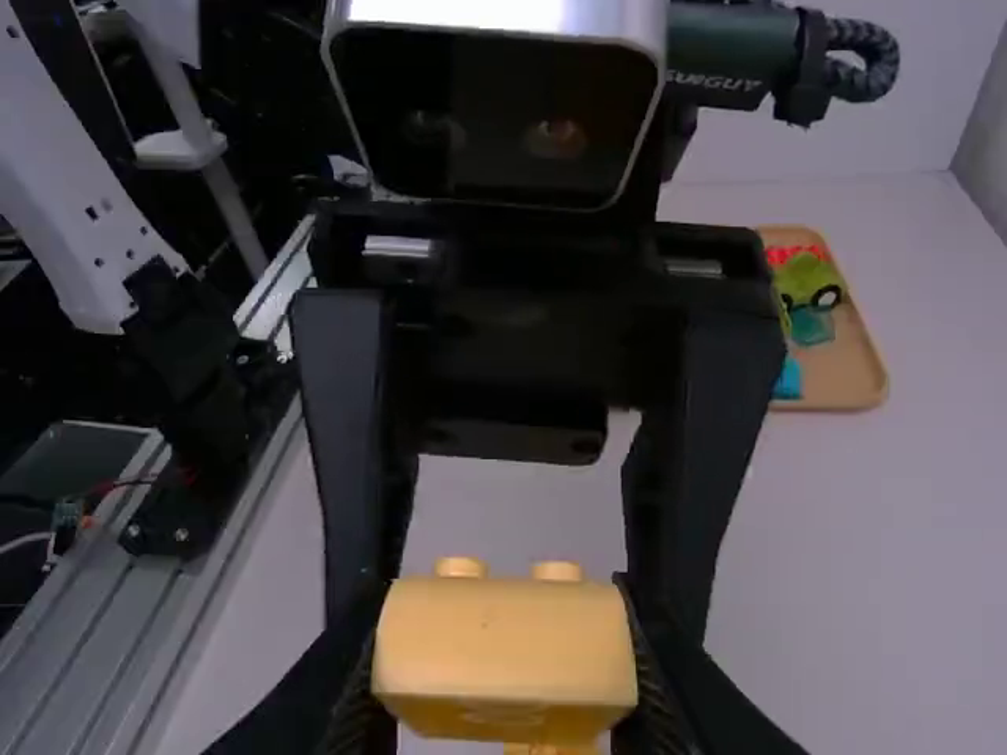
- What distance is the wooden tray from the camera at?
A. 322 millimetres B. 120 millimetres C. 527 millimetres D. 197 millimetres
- C
